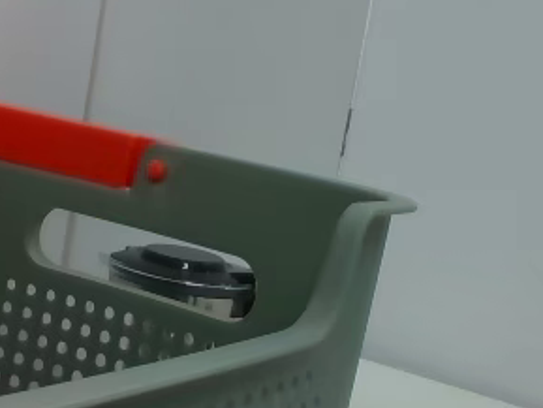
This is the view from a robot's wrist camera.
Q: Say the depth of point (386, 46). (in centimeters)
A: Somewhere near 98.9cm.
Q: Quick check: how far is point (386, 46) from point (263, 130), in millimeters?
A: It comes to 176mm.
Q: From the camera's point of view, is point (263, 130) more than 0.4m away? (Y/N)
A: Y
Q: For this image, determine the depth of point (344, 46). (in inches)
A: Around 38.2in.
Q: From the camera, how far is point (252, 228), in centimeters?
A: Looks like 43.4cm.
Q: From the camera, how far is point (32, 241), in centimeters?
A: Its depth is about 49.0cm.
